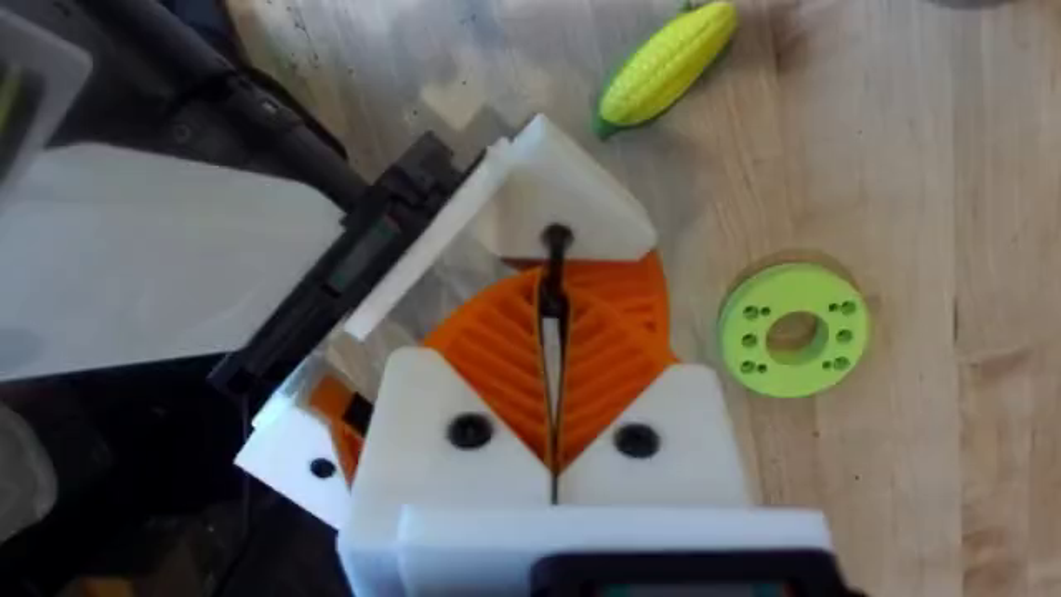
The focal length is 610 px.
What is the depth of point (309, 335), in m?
0.202
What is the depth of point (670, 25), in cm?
31.4
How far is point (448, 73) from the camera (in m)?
0.349
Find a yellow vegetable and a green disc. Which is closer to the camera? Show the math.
Yellow vegetable: at (663, 65), depth ~ 31.2 cm
Green disc: at (794, 329), depth ~ 39.1 cm
Depths: 31.2 < 39.1
Closer to the camera: yellow vegetable
